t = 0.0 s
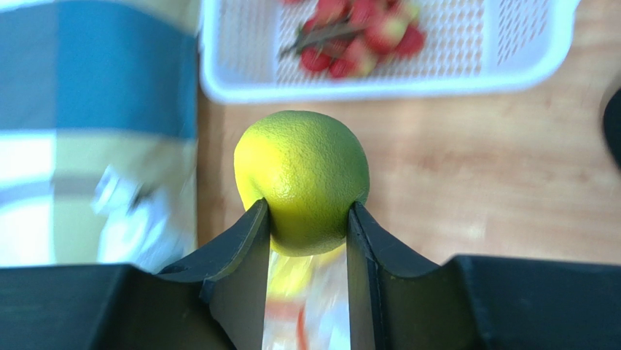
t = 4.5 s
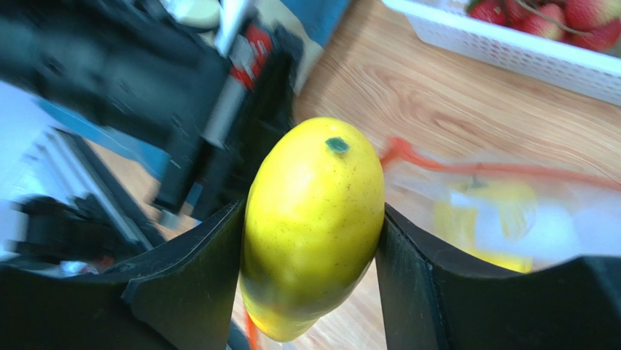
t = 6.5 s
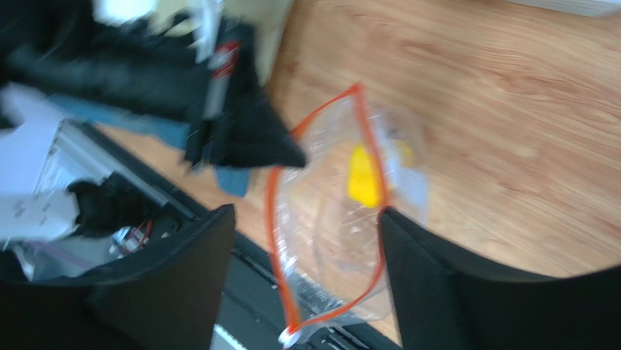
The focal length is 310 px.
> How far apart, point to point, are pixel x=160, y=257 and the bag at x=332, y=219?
roughly 381mm
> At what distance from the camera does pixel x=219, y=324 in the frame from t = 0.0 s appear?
roughly 63mm
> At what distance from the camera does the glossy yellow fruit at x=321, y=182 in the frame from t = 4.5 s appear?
roughly 106mm
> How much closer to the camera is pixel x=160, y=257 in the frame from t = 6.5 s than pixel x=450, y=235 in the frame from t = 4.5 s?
258mm
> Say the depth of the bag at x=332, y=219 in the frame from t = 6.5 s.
roughly 455mm
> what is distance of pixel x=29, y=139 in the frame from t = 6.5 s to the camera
roughly 668mm
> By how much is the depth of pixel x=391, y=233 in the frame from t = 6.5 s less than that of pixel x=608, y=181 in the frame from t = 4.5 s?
181mm
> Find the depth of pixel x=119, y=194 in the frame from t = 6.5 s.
roughly 586mm
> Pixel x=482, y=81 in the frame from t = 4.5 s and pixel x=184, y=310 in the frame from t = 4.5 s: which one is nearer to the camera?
pixel x=184, y=310 in the frame from t = 4.5 s
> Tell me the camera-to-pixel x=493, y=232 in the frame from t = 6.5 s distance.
roughly 377mm
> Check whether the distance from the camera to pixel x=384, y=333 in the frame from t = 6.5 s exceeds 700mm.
no
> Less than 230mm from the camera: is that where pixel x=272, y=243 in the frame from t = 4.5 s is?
yes
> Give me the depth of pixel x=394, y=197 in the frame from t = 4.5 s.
roughly 374mm
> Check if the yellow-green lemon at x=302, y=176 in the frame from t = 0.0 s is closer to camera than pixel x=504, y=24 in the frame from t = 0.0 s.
yes
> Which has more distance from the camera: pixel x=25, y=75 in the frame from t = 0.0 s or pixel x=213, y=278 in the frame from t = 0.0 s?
pixel x=25, y=75 in the frame from t = 0.0 s
